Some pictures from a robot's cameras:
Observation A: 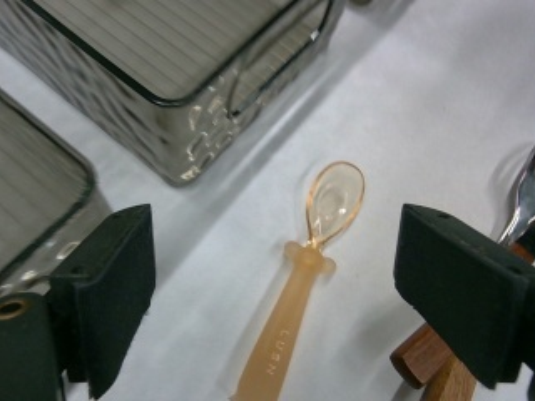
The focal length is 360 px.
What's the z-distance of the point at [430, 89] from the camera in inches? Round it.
approx. 10 inches
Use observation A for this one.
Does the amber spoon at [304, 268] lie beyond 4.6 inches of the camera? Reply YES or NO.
YES
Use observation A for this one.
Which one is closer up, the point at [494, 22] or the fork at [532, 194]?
the fork at [532, 194]
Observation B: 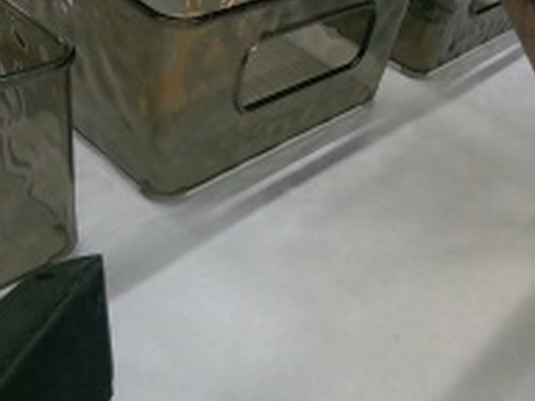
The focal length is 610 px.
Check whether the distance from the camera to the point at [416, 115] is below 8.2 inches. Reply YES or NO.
NO
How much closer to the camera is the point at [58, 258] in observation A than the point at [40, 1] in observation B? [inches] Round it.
5 inches
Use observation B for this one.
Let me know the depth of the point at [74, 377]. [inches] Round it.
approx. 3 inches
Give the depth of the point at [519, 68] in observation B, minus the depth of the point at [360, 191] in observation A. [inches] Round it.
7 inches
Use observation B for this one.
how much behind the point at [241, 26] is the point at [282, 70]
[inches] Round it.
approx. 5 inches
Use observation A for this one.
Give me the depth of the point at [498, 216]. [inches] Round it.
approx. 9 inches
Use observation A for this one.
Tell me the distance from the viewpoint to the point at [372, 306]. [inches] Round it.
approx. 7 inches
